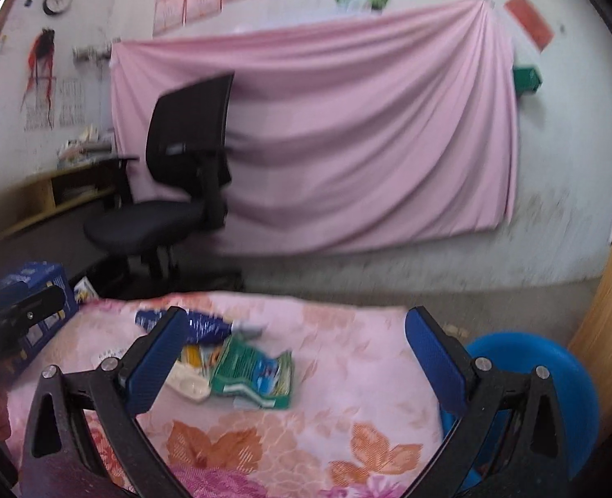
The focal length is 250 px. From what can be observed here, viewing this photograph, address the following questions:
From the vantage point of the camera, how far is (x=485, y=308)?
0.967 meters

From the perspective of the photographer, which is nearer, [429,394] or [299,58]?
[429,394]

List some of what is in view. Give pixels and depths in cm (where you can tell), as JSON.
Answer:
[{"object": "blue stool", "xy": [575, 401]}, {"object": "green packet", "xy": [257, 373], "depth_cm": 20.3}]

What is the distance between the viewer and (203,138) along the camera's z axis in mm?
757

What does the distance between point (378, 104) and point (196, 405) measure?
3.177 ft

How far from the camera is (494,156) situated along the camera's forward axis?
30.40 inches

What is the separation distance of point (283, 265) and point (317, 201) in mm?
363

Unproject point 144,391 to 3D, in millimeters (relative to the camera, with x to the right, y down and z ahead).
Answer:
(-50, 46, 58)

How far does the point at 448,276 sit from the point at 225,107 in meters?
1.203

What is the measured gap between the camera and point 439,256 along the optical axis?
1.055m

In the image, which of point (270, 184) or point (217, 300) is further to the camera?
point (270, 184)

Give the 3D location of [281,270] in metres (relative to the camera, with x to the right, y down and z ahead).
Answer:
(-0.117, 0.100, 1.173)

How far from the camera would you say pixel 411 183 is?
86.7cm

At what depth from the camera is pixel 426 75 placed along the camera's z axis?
709mm

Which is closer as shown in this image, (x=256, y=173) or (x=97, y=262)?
(x=256, y=173)

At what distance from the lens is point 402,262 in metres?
1.089

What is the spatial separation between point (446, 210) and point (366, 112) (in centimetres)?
49.1

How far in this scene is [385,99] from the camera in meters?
0.771
